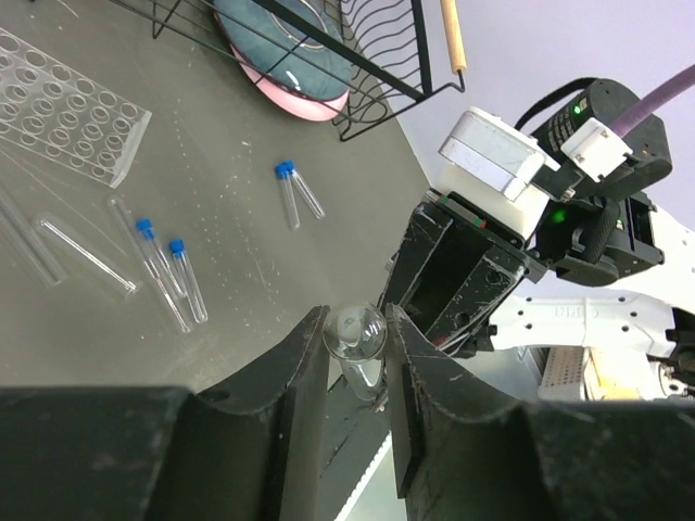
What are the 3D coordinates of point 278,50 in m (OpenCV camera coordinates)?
(-0.089, -0.252, 0.503)

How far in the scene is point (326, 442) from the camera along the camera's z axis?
514mm

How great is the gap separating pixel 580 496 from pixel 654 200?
0.76 metres

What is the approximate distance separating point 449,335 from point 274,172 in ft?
1.22

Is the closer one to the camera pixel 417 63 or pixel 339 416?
pixel 339 416

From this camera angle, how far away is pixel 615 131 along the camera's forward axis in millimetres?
188

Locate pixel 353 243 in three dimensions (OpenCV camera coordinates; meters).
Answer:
(0.000, -0.025, 0.620)

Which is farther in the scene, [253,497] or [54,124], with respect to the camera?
[54,124]

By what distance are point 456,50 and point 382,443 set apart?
0.53 metres

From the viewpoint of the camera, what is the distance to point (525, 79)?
0.66 meters

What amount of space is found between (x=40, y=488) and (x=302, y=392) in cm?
6.1

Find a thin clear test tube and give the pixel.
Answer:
[355, 331]

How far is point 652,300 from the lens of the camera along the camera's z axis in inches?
18.63

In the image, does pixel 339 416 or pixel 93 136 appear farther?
pixel 339 416

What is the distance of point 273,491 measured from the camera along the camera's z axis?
6.7cm

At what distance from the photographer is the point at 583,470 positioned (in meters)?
0.03

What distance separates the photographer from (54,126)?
35.2cm

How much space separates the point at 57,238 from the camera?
36.3cm
